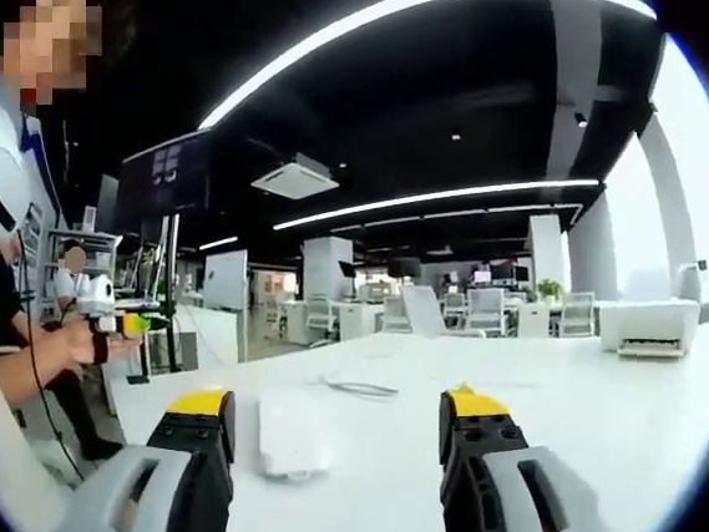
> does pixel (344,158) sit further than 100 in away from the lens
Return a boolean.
True
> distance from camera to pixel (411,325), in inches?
57.2 in.
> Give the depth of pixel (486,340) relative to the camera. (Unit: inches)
38.5 in.
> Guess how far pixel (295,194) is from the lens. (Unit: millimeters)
3938 mm.
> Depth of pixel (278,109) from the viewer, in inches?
93.1 in.
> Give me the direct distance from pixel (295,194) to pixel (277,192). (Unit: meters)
0.298 m.
